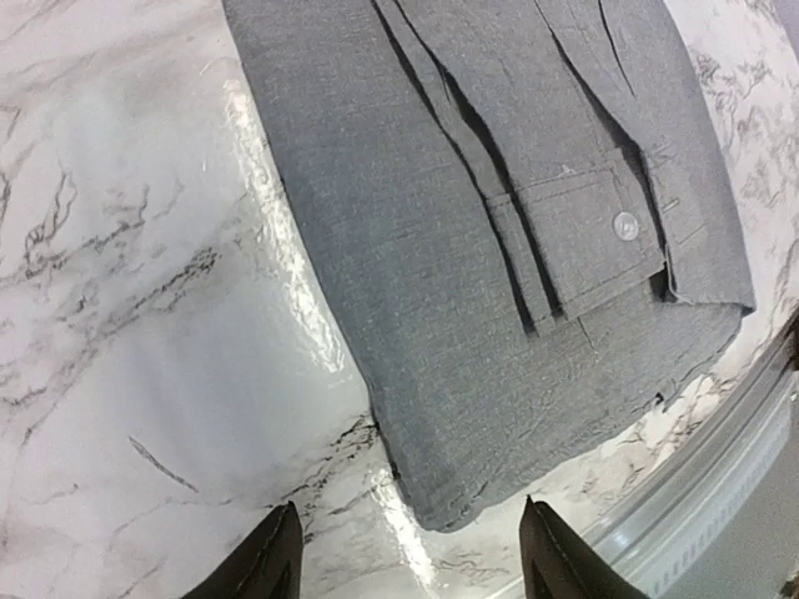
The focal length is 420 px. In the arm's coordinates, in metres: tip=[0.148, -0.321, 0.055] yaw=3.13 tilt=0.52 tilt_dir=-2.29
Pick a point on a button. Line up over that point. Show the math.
Button: at (626, 224)
Going straight down, the gripper lands at: (363, 457)
Error right in the picture: about 0.108 m
Error up in the picture: about 0.083 m
Picture right, in the arm's axes = (cos(yaw), sin(yaw)) = (cos(3.13), sin(3.13)) = (-1.000, 0.012)
Picture up, in the arm's axes = (-sin(yaw), cos(yaw)) = (-0.012, -1.000)
Move = error right * picture right + error up * picture up = 0.108 * (-1.000, 0.012) + 0.083 * (-0.012, -1.000) = (-0.109, -0.082) m
New position = tip + move = (0.148, -0.321) + (-0.109, -0.082) = (0.039, -0.403) m
Distance to move = sqrt((-0.109)^2 + (-0.082)^2) = 0.136 m
Lined up to begin with (within 0.02 m)? 0.136 >= 0.02, so no
